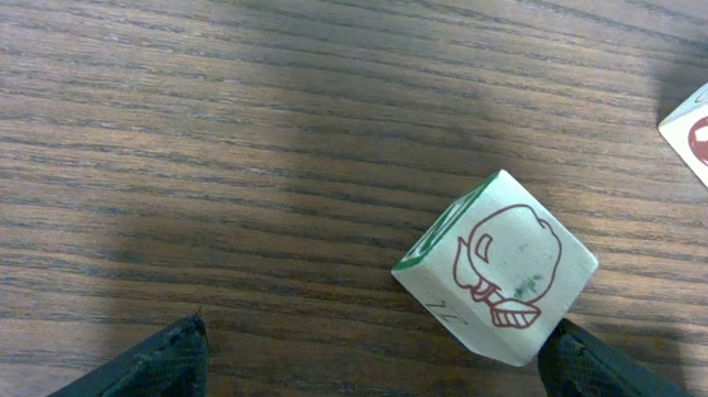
Does the end effector need a leftward or rightward shift to align with the drawing block at (495, 269)? -> right
